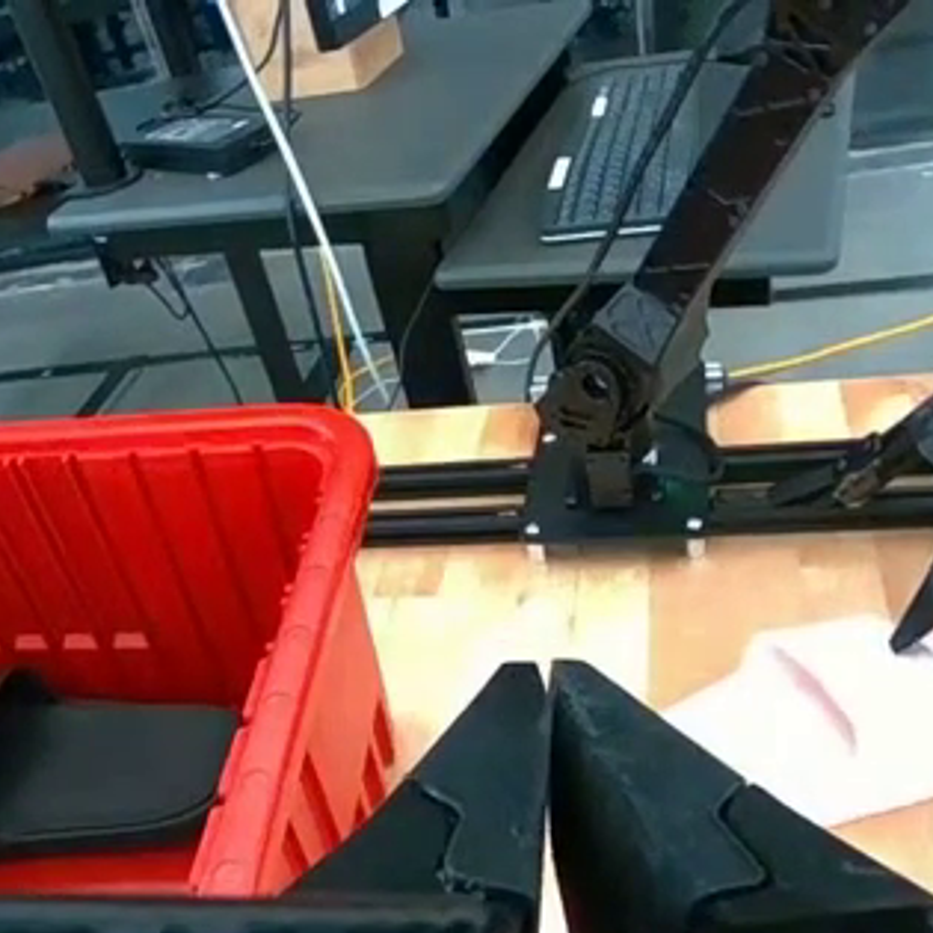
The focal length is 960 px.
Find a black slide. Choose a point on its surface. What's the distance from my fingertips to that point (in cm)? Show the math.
Where the fingertips would meet: at (542, 710), depth ≈ 11.0 cm
Black slide: at (13, 771), depth ≈ 53.3 cm
Forward = object depth − fingertip depth = 53.3 − 11.0 = 42.3 cm
Right of the fingertips ≈ -25.6 cm
Down from the fingertips ≈ 10.9 cm
Total distance = √(forward² + right² + down²) = √(42.3² + (-25.6)² + 10.9²) = 50.6 cm
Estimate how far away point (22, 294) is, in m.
3.693
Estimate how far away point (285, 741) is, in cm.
31.5
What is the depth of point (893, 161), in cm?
342.6
